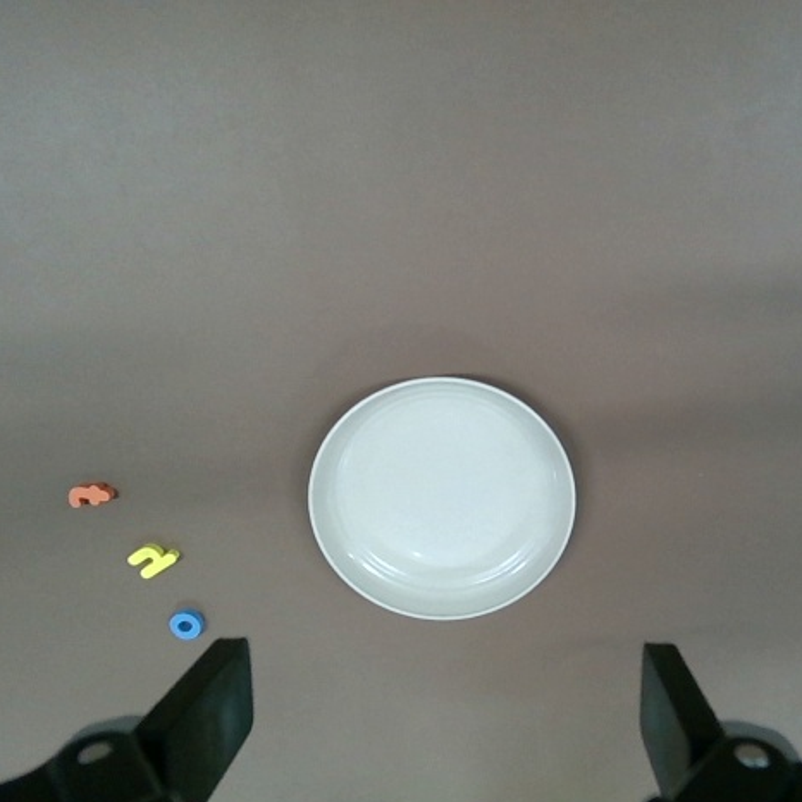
| pixel of the beige plate | <444, 498> |
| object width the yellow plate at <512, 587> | Not in frame |
